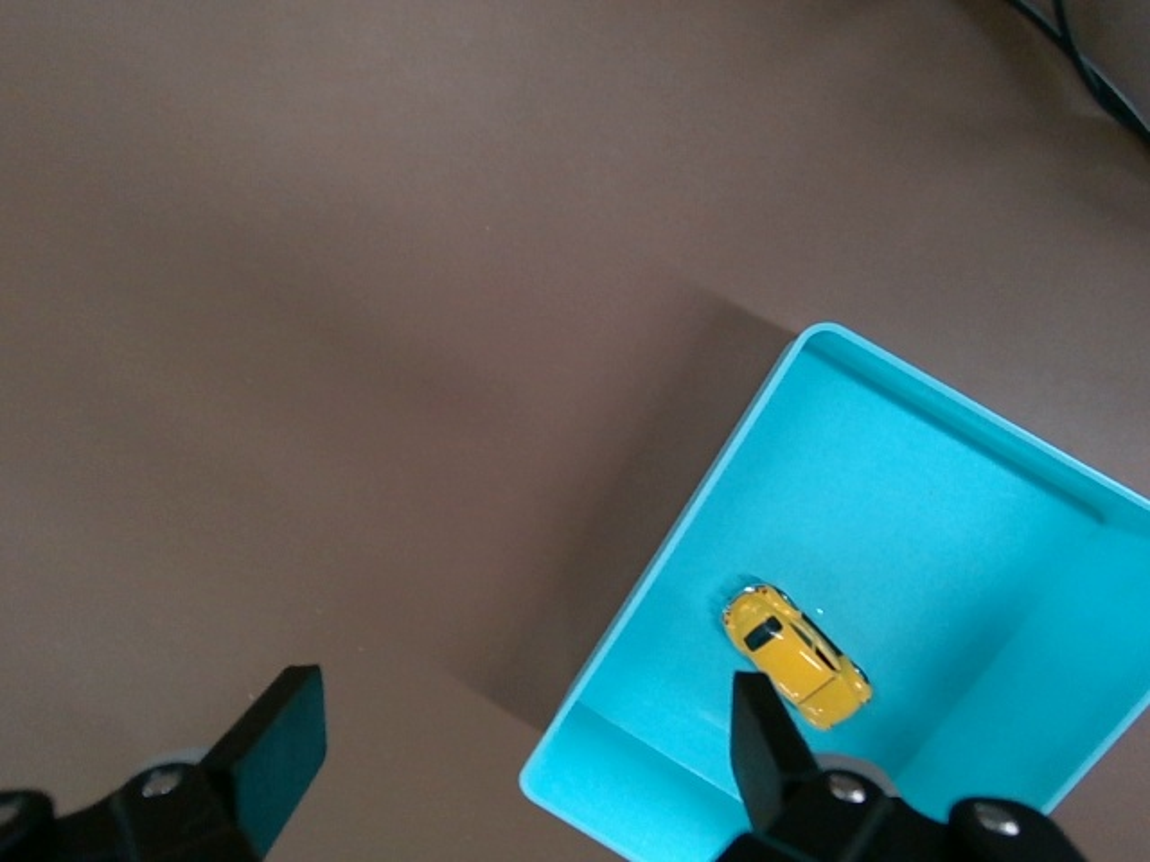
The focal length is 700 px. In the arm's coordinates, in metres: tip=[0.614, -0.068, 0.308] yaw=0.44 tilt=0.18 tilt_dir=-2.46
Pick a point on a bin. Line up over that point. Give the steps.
Bin: pixel (933, 467)
Spot straight below the gripper: (641, 450)
Error right in the picture ≈ 0.183 m
Error up in the picture ≈ -0.006 m
Picture right, in the arm's axes = (cos(yaw), sin(yaw)) = (cos(0.44), sin(0.44)) = (0.905, 0.426)
Picture up, in the arm's axes = (-sin(yaw), cos(yaw)) = (-0.426, 0.905)
Move = error right × picture right + error up × picture up = 0.183 × (0.905, 0.426) + (-0.006) × (-0.426, 0.905) = (0.168, 0.073) m
Goal = tip + move = (0.614, -0.068) + (0.168, 0.073) = (0.782, 0.005) m
Distance to move = √(0.168² + 0.073²) = 0.183 m
Lined up before moving (within 0.02 m)? 0.183 ≥ 0.02, so no
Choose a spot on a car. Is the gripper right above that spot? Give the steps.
Car: pixel (795, 652)
Spot straight below the gripper: (641, 450)
Error right in the picture ≈ 0.100 m
Error up in the picture ≈ -0.119 m
Picture right, in the arm's axes = (cos(yaw), sin(yaw)) = (cos(0.44), sin(0.44)) = (0.905, 0.426)
Picture up, in the arm's axes = (-sin(yaw), cos(yaw)) = (-0.426, 0.905)
Move = error right × picture right + error up × picture up = 0.100 × (0.905, 0.426) + (-0.119) × (-0.426, 0.905) = (0.141, -0.065) m
Goal = tip + move = (0.614, -0.068) + (0.141, -0.065) = (0.755, -0.133) m
Distance to move = √(0.141² + (-0.065)²) = 0.155 m
Lined up (within 0.02 m)? 0.155 ≥ 0.02, so no
